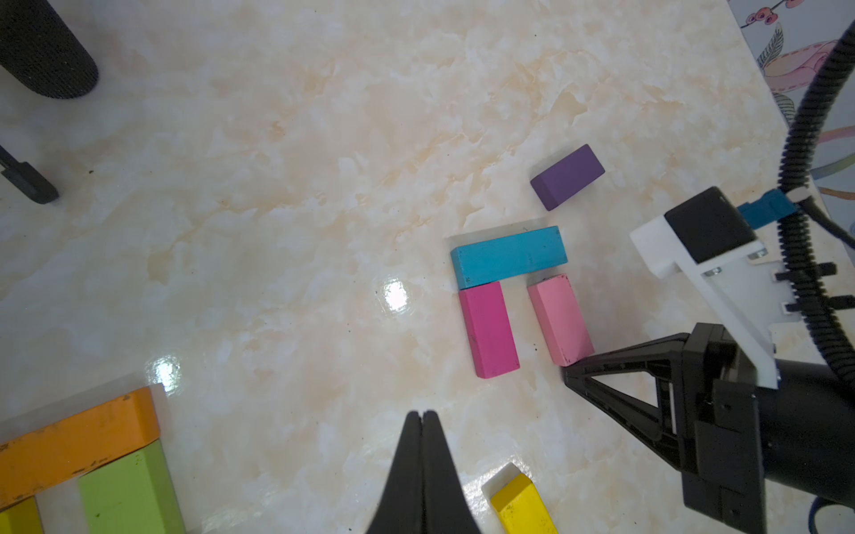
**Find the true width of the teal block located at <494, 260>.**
About 0.029 meters

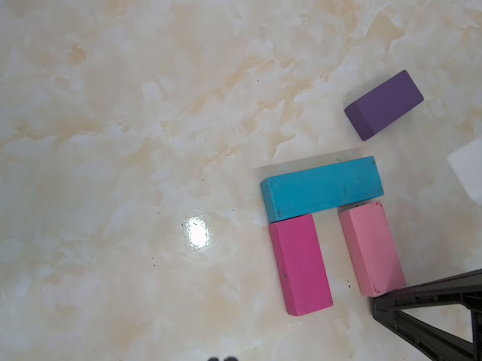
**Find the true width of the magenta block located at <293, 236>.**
About 0.032 meters

